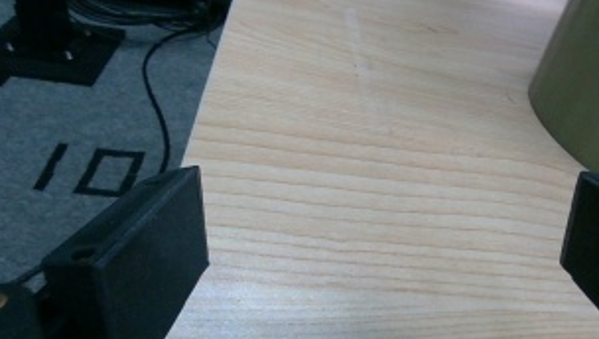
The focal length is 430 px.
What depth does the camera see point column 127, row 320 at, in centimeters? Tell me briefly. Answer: The range from the camera to point column 127, row 320 is 6.9 centimeters.
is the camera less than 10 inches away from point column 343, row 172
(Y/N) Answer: Y.
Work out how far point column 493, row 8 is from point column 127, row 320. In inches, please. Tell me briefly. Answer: As the crow flies, point column 493, row 8 to point column 127, row 320 is 15.8 inches.
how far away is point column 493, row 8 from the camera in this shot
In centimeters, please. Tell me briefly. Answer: Point column 493, row 8 appears at a camera distance of 37.2 centimeters.
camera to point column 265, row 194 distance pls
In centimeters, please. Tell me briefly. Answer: The range from the camera to point column 265, row 194 is 16.7 centimeters.
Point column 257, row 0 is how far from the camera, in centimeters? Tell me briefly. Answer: From where the picture was taken, point column 257, row 0 is about 29.5 centimeters away.
